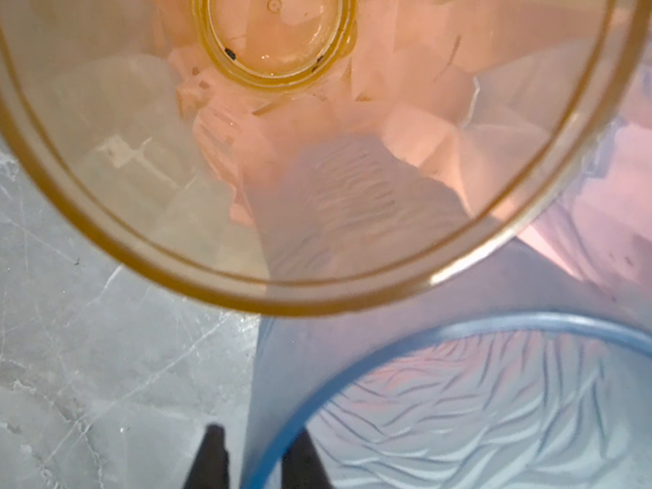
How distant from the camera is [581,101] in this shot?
6.6 cm

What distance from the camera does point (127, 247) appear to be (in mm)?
65

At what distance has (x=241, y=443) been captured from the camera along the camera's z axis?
0.842 feet

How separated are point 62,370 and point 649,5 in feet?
0.815

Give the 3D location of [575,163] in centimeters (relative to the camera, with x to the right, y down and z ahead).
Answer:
(3.1, -1.0, 6.8)

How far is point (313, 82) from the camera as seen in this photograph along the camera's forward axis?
0.194 m

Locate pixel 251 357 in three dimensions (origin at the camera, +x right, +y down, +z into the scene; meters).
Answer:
(-0.036, 0.047, 0.241)

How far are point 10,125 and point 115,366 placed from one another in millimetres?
199

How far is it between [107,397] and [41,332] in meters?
0.043

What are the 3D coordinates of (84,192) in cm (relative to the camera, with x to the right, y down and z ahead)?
(-3.1, -0.6, 6.2)

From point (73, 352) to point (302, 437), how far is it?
0.587 feet

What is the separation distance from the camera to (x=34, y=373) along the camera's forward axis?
0.232 m

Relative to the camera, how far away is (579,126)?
67mm

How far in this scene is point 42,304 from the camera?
220 mm

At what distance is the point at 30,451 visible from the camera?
24.8cm

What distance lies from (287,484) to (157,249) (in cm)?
4.2

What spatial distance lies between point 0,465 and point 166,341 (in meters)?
0.107

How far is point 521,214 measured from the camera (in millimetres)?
70
